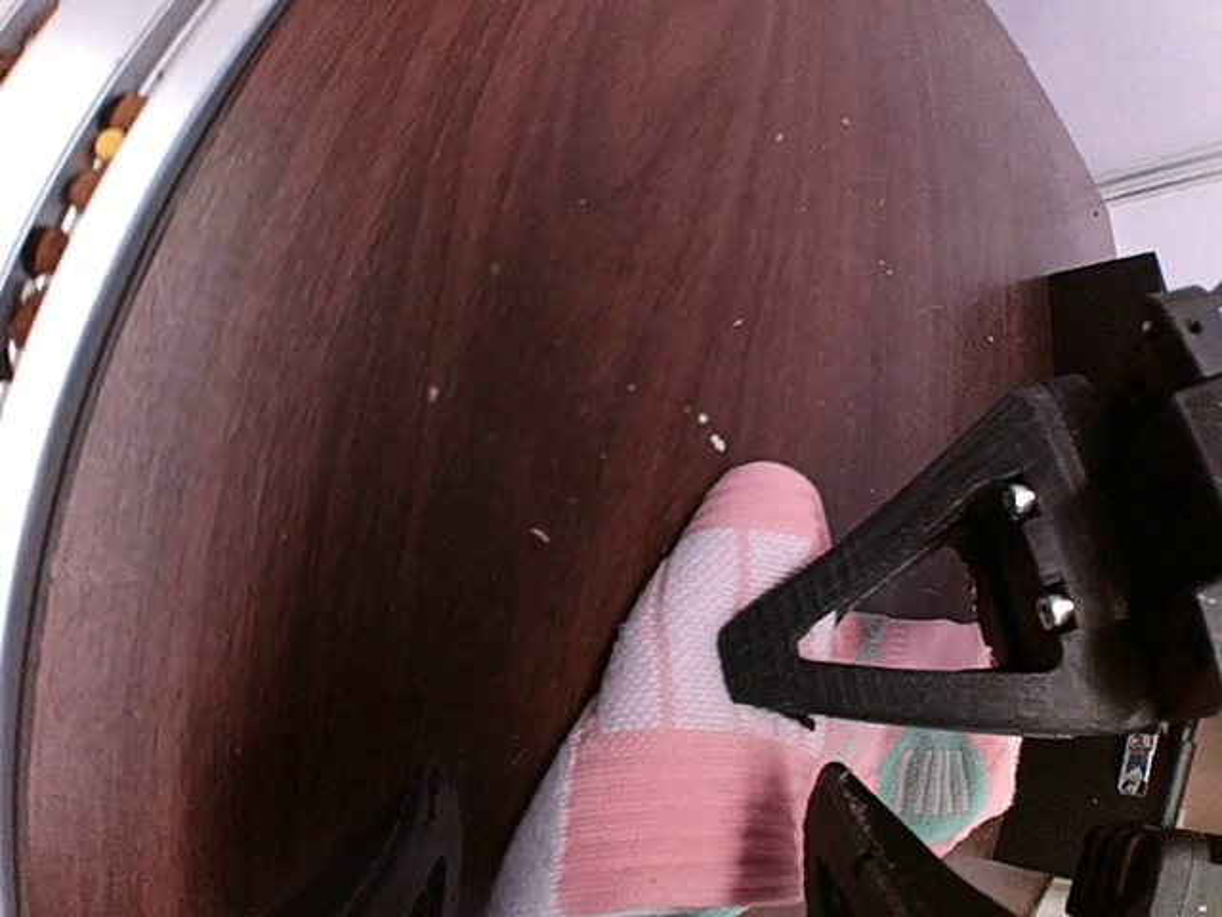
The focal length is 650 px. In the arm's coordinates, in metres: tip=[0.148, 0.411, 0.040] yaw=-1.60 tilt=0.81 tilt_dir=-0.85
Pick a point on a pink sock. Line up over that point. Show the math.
Pink sock: pixel (669, 807)
Going straight down, the gripper lands at: (596, 783)
Offset right in the picture ≈ 0.008 m
Offset up in the picture ≈ -0.004 m
Picture right, in the arm's axes = (cos(yaw), sin(yaw)) = (cos(-1.60), sin(-1.60)) = (-0.029, -1.000)
Picture up, in the arm's axes = (-sin(yaw), cos(yaw)) = (1.000, -0.029)
Move = offset right × picture right + offset up × picture up = 0.008 × (-0.029, -1.000) + (-0.004) × (1.000, -0.029) = (-0.004, -0.008) m
Goal = tip + move = (0.148, 0.411) + (-0.004, -0.008) = (0.144, 0.403) m
Length of the move = √((-0.004)² + (-0.008)²) = 0.009 m
Lined up before the move (within 0.02 m)? 0.009 < 0.02, so yes
